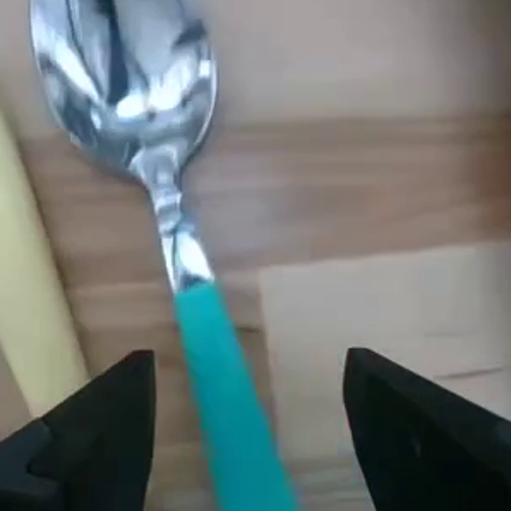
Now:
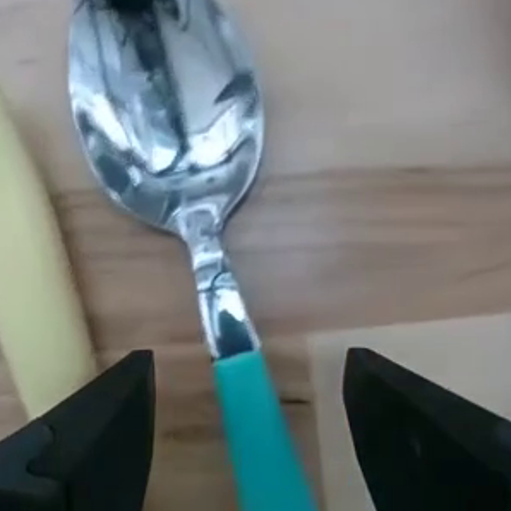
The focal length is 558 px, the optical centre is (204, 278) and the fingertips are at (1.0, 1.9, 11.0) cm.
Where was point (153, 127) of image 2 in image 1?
[113, 73]
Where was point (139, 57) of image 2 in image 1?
[99, 4]
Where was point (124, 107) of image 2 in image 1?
[84, 52]
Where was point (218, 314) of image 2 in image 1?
[179, 256]
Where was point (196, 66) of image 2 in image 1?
[155, 17]
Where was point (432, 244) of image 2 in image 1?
[367, 188]
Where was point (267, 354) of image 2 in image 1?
[223, 291]
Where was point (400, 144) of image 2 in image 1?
[338, 97]
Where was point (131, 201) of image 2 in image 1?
[93, 147]
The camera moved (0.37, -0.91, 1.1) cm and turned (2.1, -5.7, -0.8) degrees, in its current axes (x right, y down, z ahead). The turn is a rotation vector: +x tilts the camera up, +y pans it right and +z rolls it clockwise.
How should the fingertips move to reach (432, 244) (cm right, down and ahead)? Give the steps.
Match in image 1: (367, 188)
Lens distortion: small
Corrected for the turn = (367, 188) rotated by (-2.1, 5.7, 0.8) degrees = (429, 209)
Disparity in y = 209 − 244 = -35 px
Pixels from centre = 209 − 278 = -69 px
Depth = (focal length × move down − pixels from centre × move ahead) ÷ disparity = (558 × (-0.91) − (-69) × 1.1) ÷ (-35) = (-507.78 − (-75.9)) ÷ (-35) = -431.88 ÷ (-35) = 12.3 cm
Right of the camera = (x − centre x) × depth ÷ focal length = (432 − 204) × 12.3 ÷ 558 = 5.0 cm
Down from the camera = (y − centre y) × depth ÷ focal length = (244 − 278) × 12.3 ÷ 558 = -0.7 cm
Offset = (right, down, depth) − fingertips = (5.0, -0.7, 12.3) − (1.0, 1.9, 11.0) = (4.0, -2.6, 1.3) cm
Between the fingers? no
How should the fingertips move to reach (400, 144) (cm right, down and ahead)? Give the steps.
Match in image 1: (338, 97)
Lens distortion: small
Corrected for the turn = (338, 97) rotated by (-2.1, 5.7, 0.8) degrees = (399, 117)
Disparity in y = 117 − 144 = -27 px
Pixels from centre = 117 − 278 = -161 px
Depth = (focal length × move down − pixels from centre × move ahead) ÷ disparity = (558 × (-0.91) − (-161) × 1.1) ÷ (-27) = (-507.78 − (-177.1)) ÷ (-27) = -330.68 ÷ (-27) = 12.2 cm
Right of the camera = (x − centre x) × depth ÷ focal length = (400 − 204) × 12.2 ÷ 558 = 4.3 cm
Down from the camera = (y − centre y) × depth ÷ focal length = (144 − 278) × 12.2 ÷ 558 = -2.9 cm
Offset = (right, down, depth) − fingertips = (4.3, -2.9, 12.2) − (1.0, 1.9, 11.0) = (3.3, -4.8, 1.2) cm
Between the fingers? no
